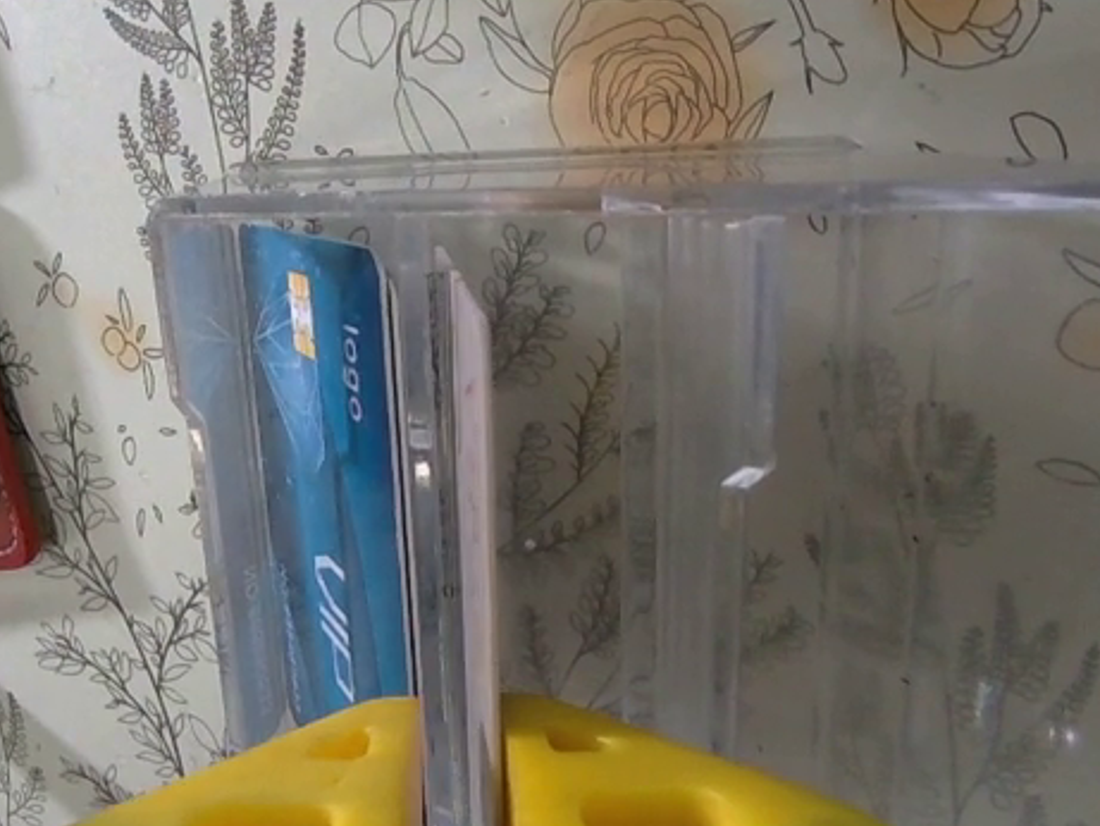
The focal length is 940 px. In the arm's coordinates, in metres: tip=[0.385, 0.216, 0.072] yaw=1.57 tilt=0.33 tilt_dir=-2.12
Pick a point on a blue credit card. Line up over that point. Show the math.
Blue credit card: at (330, 504)
Spot straight below the gripper: (555, 514)
Gap right in the image ≈ -0.024 m
Gap up in the image ≈ 0.012 m
Image right, in the arm's axes = (cos(yaw), sin(yaw)) = (cos(1.57), sin(1.57)) = (0.001, 1.000)
Image up, in the arm's axes = (-sin(yaw), cos(yaw)) = (-1.000, 0.001)
Move = gap right * image right + gap up * image up = -0.024 * (0.001, 1.000) + 0.012 * (-1.000, 0.001) = (-0.012, -0.024) m
New position = tip + move = (0.385, 0.216) + (-0.012, -0.024) = (0.373, 0.192) m
Length of the move = sqrt((-0.012)^2 + (-0.024)^2) = 0.027 m
Lined up before moving (within 0.02 m)? 0.027 >= 0.02, so no
